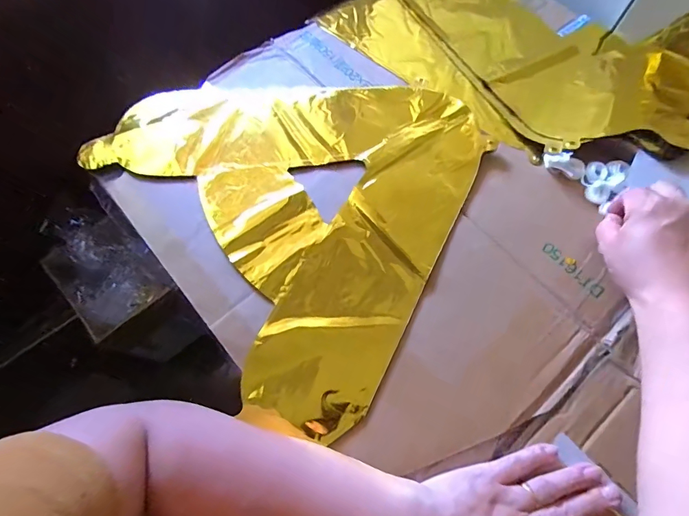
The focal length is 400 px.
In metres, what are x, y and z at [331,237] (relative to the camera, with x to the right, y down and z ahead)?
(-0.012, -0.019, 0.381)

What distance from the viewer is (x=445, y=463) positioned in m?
0.311

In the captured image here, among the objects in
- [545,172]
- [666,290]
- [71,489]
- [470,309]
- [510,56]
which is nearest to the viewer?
[71,489]

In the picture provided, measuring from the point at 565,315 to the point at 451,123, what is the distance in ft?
0.729

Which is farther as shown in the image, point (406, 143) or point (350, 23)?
point (350, 23)

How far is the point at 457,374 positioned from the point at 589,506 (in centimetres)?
12.6

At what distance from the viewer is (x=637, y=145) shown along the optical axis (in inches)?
15.60

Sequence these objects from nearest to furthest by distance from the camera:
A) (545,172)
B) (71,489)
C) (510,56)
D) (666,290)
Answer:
(71,489)
(666,290)
(545,172)
(510,56)

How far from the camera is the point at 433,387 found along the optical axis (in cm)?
33.4

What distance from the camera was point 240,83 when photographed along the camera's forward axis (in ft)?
1.543

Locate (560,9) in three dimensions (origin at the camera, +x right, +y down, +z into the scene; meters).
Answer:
(0.280, -0.322, 0.515)

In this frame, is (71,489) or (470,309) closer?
(71,489)

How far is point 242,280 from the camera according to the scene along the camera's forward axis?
1.230 ft

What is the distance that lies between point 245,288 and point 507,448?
26.0cm

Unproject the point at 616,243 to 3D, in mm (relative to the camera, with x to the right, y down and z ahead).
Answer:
(224, -12, 327)

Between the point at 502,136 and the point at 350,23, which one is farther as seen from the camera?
the point at 350,23

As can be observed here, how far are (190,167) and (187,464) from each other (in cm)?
29.3

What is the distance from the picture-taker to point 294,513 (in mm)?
255

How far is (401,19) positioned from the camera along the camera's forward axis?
49.8 cm

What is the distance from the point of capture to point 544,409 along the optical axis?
1.071ft

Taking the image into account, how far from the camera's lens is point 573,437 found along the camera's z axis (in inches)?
12.56

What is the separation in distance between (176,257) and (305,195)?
14.1 cm

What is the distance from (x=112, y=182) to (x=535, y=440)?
0.474 metres
